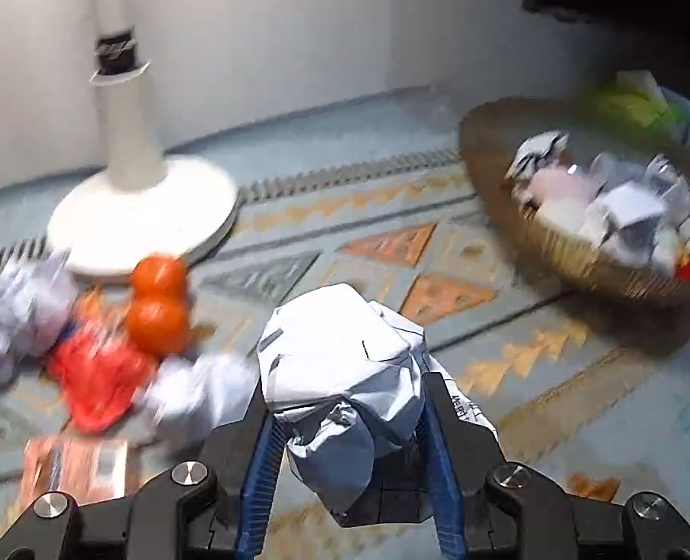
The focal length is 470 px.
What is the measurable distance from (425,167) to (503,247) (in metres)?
0.128

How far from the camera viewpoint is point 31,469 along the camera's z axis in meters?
0.175

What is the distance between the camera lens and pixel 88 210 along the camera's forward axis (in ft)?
1.106

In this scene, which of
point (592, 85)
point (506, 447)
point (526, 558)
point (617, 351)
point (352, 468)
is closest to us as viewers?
point (526, 558)

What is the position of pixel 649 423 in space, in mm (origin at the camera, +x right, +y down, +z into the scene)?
(183, 88, 230)

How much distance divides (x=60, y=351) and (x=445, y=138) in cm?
42.0

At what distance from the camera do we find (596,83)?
1.966ft

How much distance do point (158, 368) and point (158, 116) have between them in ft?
0.886

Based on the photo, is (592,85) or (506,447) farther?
(592,85)

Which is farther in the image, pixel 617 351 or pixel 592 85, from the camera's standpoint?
pixel 592 85

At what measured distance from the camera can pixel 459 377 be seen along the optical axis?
259mm

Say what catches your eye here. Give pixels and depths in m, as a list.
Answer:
- crumpled white paper ball (342, 366): 0.101 m
- red wrapper (96, 380): 0.219 m
- orange box (73, 465): 0.181 m

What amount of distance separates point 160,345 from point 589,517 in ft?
0.727

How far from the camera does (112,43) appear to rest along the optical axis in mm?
282

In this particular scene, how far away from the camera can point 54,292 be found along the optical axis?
22.8cm

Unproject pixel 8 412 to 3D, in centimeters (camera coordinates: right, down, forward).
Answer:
(-19.8, 8.0, 21.7)

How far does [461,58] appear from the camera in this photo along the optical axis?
49.5 cm

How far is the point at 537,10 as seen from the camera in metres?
0.373
